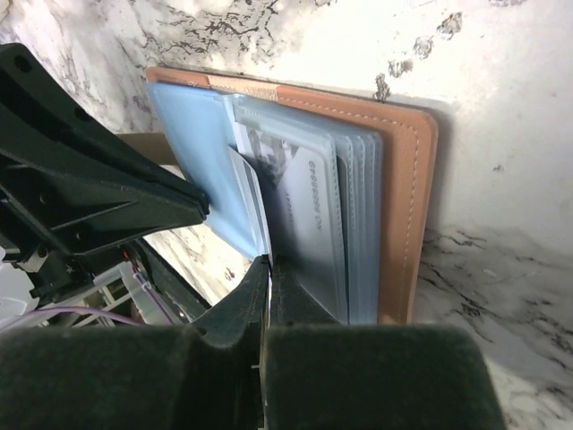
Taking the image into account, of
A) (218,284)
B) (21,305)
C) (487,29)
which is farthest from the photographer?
(21,305)

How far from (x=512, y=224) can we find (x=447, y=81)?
3.8 cm

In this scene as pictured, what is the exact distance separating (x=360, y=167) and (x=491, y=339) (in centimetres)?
6.9

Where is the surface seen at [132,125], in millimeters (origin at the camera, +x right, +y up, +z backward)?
(-120, 70, -266)

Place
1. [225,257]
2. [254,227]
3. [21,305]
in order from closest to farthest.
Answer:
1. [254,227]
2. [225,257]
3. [21,305]

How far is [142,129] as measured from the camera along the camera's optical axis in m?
0.252

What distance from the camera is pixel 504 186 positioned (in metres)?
0.083

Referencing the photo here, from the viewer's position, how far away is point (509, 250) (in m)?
0.090

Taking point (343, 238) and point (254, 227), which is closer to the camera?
point (343, 238)

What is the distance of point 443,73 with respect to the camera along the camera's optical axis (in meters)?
0.081

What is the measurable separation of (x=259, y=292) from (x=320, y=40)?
0.246 feet

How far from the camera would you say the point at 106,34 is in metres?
0.217

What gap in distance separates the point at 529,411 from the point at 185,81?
18.4 cm

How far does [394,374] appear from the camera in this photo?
0.030 metres

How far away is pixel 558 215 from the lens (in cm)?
7.7

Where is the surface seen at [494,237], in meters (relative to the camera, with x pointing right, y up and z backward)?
(0.054, -0.005, -0.091)

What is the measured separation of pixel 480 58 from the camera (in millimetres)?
74

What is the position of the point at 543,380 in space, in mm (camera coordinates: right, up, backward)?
(74, -48, -101)

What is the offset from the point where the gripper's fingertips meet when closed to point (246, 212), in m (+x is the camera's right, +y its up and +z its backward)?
(-0.015, 0.022, -0.022)

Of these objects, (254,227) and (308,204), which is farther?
(254,227)

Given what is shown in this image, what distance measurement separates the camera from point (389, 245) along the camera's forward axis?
112 mm

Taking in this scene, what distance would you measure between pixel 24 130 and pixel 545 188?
0.200 m

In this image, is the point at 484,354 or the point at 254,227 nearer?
the point at 484,354

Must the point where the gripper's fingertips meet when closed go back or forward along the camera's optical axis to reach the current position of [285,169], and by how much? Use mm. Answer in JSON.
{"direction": "back", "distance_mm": 32}

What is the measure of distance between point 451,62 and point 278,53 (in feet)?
0.193

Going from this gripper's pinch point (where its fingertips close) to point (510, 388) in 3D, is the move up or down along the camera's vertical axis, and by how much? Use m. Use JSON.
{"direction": "down", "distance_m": 0.036}

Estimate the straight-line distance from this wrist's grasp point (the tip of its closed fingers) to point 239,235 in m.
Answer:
0.050
